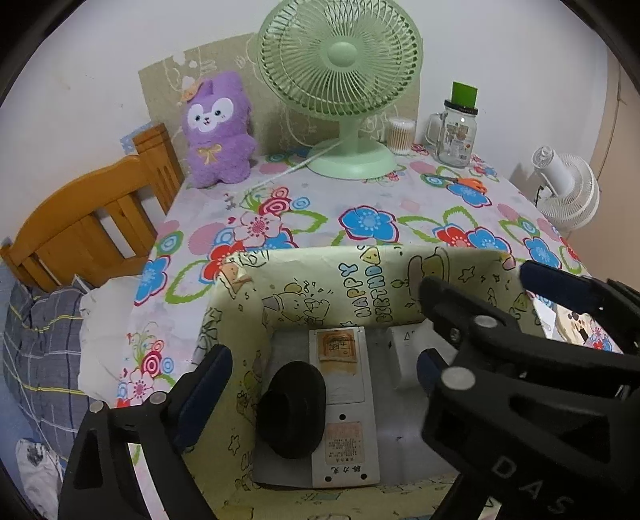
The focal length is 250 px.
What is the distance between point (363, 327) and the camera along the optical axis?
7.42 inches

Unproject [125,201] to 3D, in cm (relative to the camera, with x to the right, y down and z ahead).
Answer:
(-47.5, -18.8, 42.7)

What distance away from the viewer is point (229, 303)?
136mm

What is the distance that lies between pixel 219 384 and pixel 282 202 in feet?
1.005

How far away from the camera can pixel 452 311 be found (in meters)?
0.082

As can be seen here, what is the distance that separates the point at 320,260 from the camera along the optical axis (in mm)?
146

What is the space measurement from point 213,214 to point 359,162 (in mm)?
260

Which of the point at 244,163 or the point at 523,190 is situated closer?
the point at 244,163

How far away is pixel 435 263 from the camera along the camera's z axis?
5.76 inches

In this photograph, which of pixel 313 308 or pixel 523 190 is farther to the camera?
pixel 523 190

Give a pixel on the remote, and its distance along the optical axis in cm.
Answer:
[344, 404], 15.1 cm

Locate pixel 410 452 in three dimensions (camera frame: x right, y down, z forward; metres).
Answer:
(0.065, 0.128, 0.141)

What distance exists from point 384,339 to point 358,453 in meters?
0.094

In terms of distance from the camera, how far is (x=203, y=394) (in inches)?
3.12

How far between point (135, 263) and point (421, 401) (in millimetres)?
740

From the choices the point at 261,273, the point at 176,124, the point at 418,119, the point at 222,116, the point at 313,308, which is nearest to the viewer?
the point at 261,273

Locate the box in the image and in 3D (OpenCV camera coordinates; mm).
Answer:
(360, 275), at (24, -2, 153)

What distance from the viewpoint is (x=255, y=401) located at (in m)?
0.152

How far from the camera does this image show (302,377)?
0.523 feet
